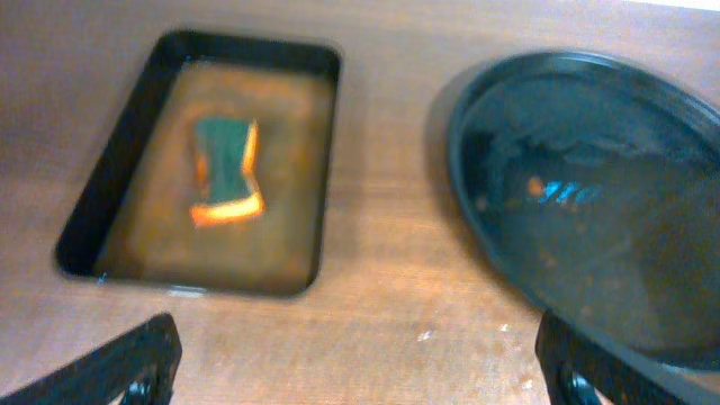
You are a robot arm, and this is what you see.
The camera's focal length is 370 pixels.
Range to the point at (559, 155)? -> About 15.4 in
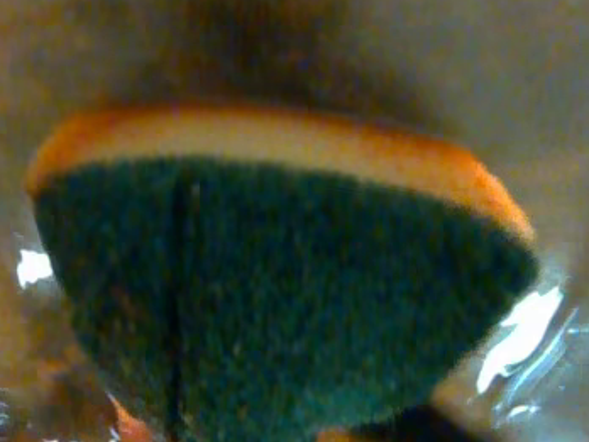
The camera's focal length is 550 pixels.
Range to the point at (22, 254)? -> About 3.3 in
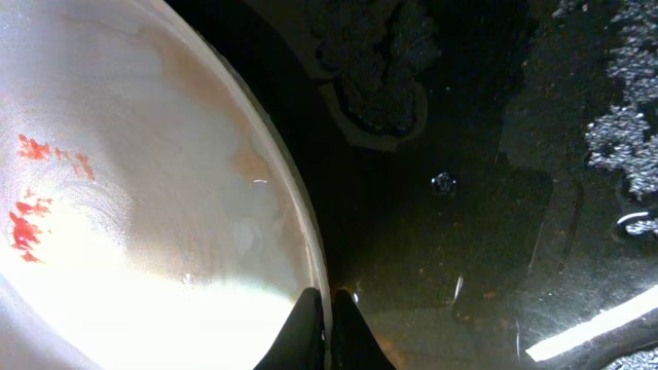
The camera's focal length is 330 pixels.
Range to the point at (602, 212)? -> About 2.7 in
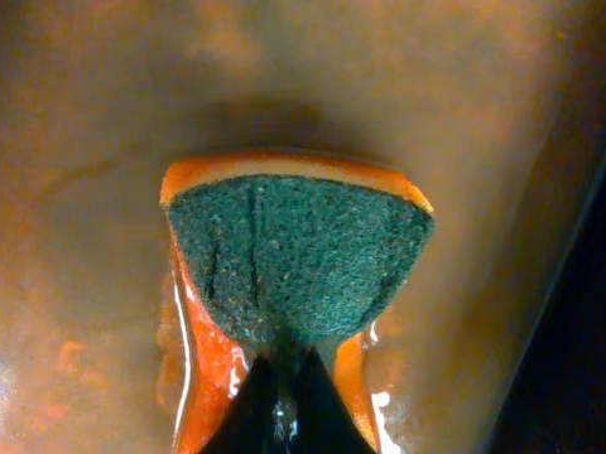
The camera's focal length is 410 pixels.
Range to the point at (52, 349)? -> About 4.1 in
